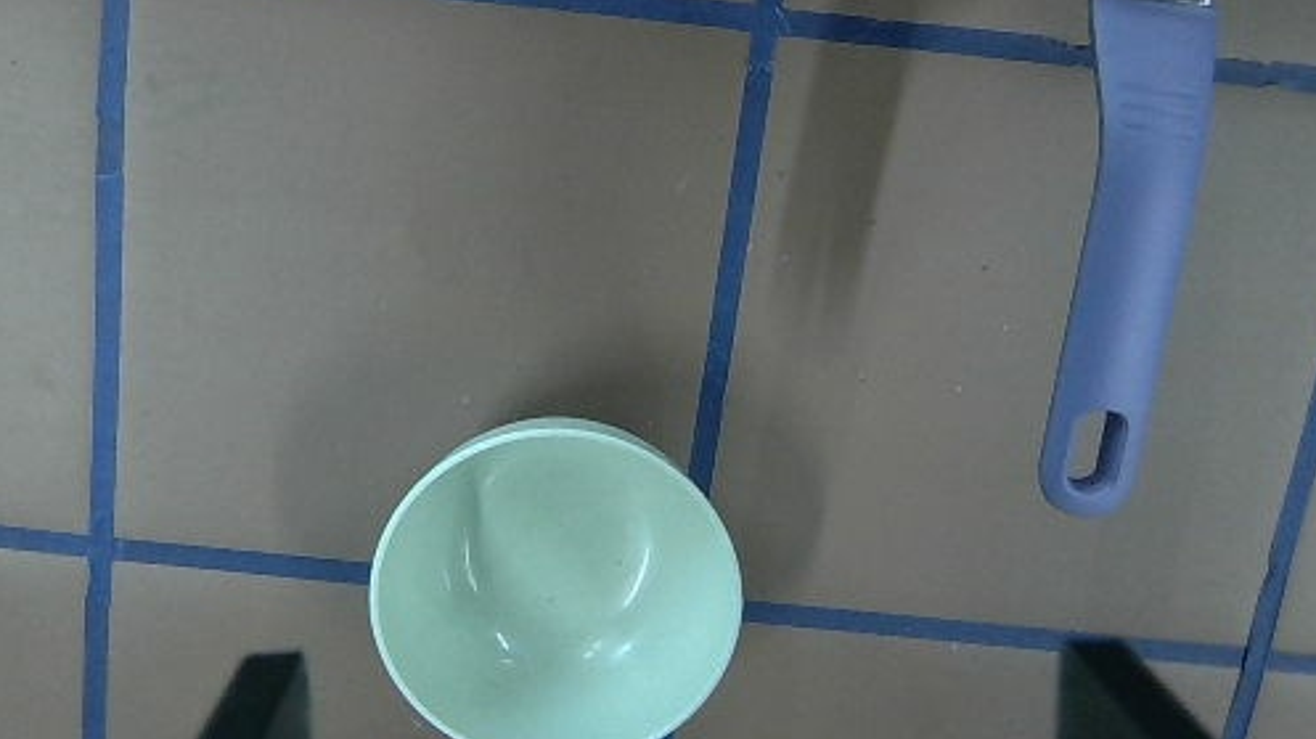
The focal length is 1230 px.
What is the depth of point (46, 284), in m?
0.473
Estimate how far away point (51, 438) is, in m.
0.488
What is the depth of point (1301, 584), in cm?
50.0
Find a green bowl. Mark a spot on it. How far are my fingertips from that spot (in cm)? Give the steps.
Where the fingertips would meet: pixel (676, 677), depth ~ 16.0 cm
Green bowl: pixel (554, 586), depth ~ 49.2 cm
Forward = object depth - fingertip depth = 49.2 - 16.0 = 33.2 cm
Right of the fingertips ~ -2.4 cm
Down from the fingertips ~ 8.3 cm
Straight-line distance = sqrt(forward**2 + right**2 + down**2) = sqrt(33.2**2 + (-2.4)**2 + 8.3**2) = 34.3 cm
